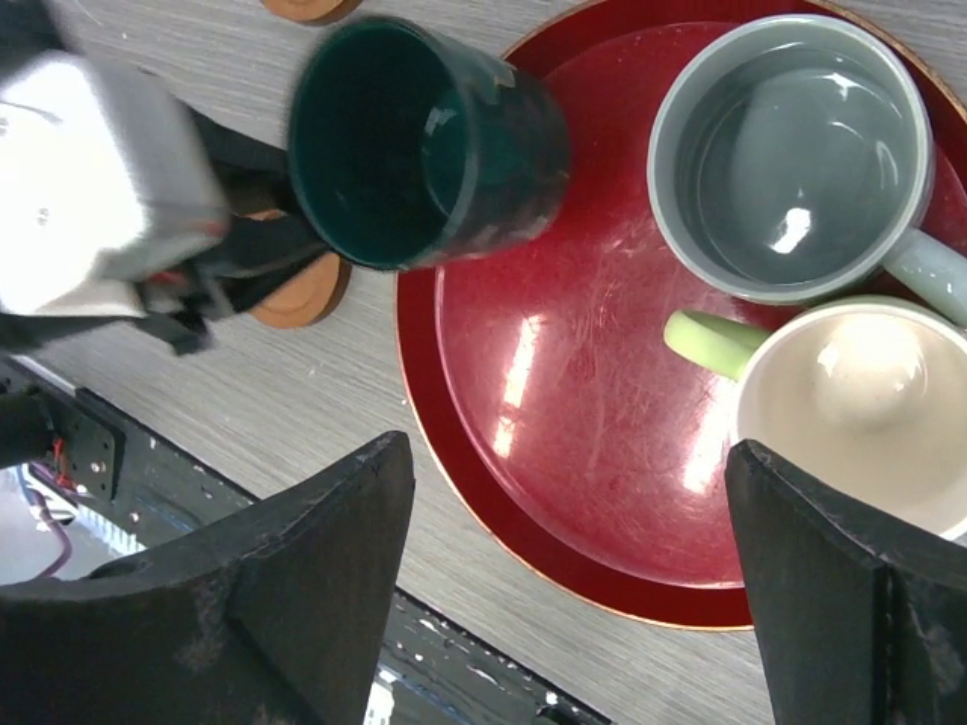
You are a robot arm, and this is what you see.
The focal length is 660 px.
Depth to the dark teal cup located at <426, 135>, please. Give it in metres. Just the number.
0.300
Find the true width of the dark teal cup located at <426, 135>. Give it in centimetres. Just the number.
11.0
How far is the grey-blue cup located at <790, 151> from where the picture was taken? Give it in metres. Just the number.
0.283
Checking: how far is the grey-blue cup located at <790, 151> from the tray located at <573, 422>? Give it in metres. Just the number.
0.174
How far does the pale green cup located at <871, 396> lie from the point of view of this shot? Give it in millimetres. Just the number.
292
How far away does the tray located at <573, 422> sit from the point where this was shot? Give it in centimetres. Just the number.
36.0
